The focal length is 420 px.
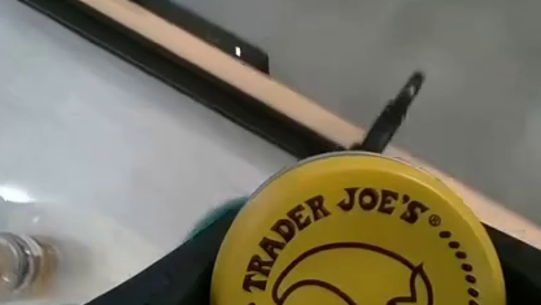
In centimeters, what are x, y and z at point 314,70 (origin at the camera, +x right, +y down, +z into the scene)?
(13.5, -24.6, 126.2)

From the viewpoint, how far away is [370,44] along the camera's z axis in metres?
1.28

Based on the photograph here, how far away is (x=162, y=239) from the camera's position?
0.984ft

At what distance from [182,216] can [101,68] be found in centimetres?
13.2

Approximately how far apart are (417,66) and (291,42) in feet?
1.29

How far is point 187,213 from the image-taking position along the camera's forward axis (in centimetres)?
30.4

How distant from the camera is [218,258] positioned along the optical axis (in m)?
0.07

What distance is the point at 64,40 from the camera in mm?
339

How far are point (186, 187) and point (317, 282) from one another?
0.823ft

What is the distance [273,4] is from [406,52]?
443 mm

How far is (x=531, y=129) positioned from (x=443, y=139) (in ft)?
0.92

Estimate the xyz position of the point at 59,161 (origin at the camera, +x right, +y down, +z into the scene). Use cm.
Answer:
(-15.2, 0.7, 31.5)

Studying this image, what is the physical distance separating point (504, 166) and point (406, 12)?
0.56 m

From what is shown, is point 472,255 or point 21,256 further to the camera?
point 21,256

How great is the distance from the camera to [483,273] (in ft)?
0.21

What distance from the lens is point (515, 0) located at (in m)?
1.31

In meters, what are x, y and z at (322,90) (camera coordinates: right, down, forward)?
(0.157, -0.186, 1.246)

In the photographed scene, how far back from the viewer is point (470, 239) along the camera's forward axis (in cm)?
6.6

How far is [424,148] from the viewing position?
119.5 centimetres

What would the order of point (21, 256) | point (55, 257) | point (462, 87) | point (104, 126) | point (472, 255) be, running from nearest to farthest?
point (472, 255), point (21, 256), point (55, 257), point (104, 126), point (462, 87)

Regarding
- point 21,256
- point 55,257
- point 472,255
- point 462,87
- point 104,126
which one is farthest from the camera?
point 462,87

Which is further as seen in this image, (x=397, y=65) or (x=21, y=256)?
(x=397, y=65)

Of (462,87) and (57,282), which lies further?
(462,87)
